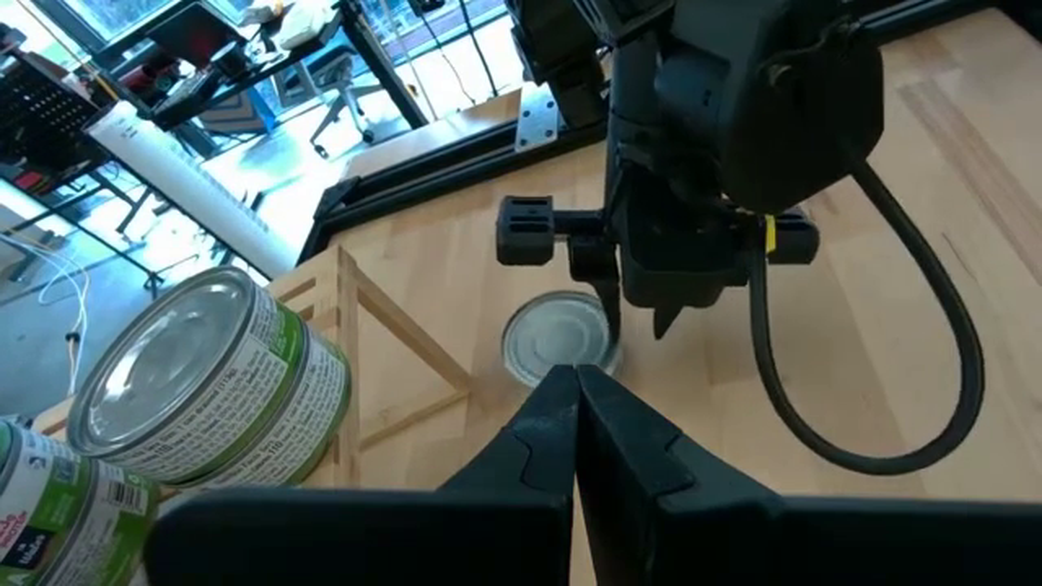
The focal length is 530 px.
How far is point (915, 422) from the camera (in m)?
0.28
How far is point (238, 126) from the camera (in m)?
3.51
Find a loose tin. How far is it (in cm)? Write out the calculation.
Pixel: (559, 339)
Edges: (499, 346), (607, 328)
Apparent size = √((607 - 499)² + (346 - 328)²) = 109 px
Actual size ≈ 8.2 cm
Depth = focal length · actual size / apparent size = 530 · 8.2 / 109 = 39.9 cm
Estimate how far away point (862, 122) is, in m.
0.17
